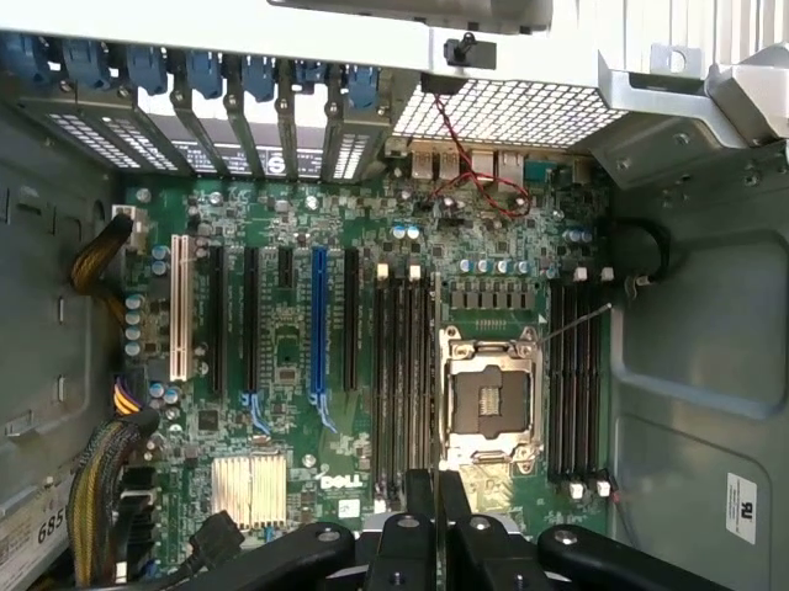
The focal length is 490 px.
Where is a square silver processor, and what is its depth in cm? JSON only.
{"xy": [494, 376], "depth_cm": 32.8}
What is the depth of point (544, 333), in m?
0.338
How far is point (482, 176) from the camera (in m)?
0.299
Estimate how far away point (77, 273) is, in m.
0.225
